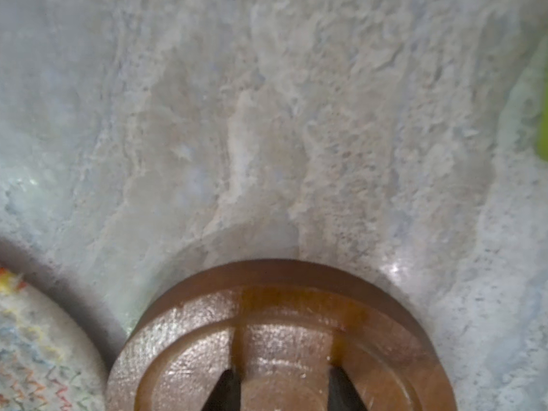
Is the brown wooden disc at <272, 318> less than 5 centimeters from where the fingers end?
Yep.

